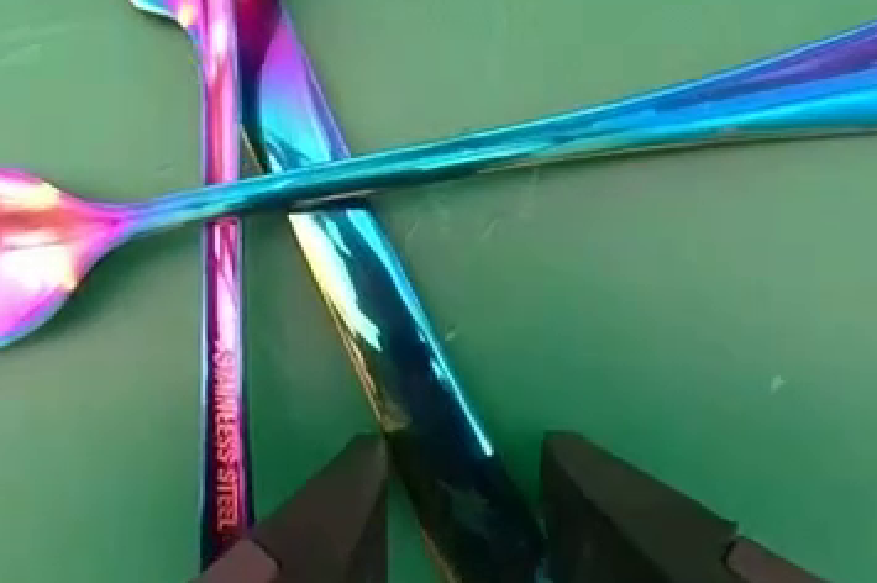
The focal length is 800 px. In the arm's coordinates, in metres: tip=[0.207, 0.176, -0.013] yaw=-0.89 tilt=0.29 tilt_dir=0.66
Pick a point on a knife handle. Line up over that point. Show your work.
Knife handle: pixel (423, 431)
Spot straight below the gripper: (466, 480)
Offset right in the picture ≈ -0.006 m
Offset up in the picture ≈ 0.007 m
Picture right, in the arm's axes = (cos(yaw), sin(yaw)) = (cos(-0.89), sin(-0.89)) = (0.629, -0.777)
Picture up, in the arm's axes = (-sin(yaw), cos(yaw)) = (0.777, 0.629)
Move = offset right × picture right + offset up × picture up = -0.006 × (0.629, -0.777) + 0.007 × (0.777, 0.629) = (0.002, 0.009) m
Goal = tip + move = (0.207, 0.176) + (0.002, 0.009) = (0.209, 0.185) m
Length of the move = √(0.002² + 0.009²) = 0.009 m
Already lined up (within 0.02 m)? 0.009 < 0.02, so yes
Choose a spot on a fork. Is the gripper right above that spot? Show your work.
Fork: pixel (339, 171)
Spot straight below the gripper: (466, 480)
Offset right in the picture ≈ -0.016 m
Offset up in the picture ≈ 0.040 m
Picture right, in the arm's axes = (cos(yaw), sin(yaw)) = (cos(-0.89), sin(-0.89)) = (0.629, -0.777)
Picture up, in the arm's axes = (-sin(yaw), cos(yaw)) = (0.777, 0.629)
Move = offset right × picture right + offset up × picture up = -0.016 × (0.629, -0.777) + 0.040 × (0.777, 0.629) = (0.021, 0.038) m
Goal = tip + move = (0.207, 0.176) + (0.021, 0.038) = (0.228, 0.214) m
Length of the move = √(0.021² + 0.038²) = 0.043 m
Lined up (within 0.02 m)? 0.043 ≥ 0.02, so no
